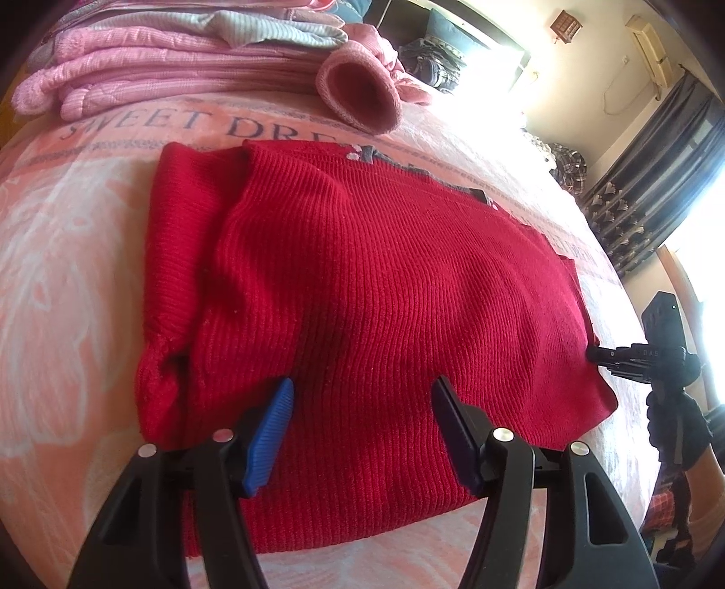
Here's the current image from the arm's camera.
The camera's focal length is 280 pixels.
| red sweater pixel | (390, 290) |
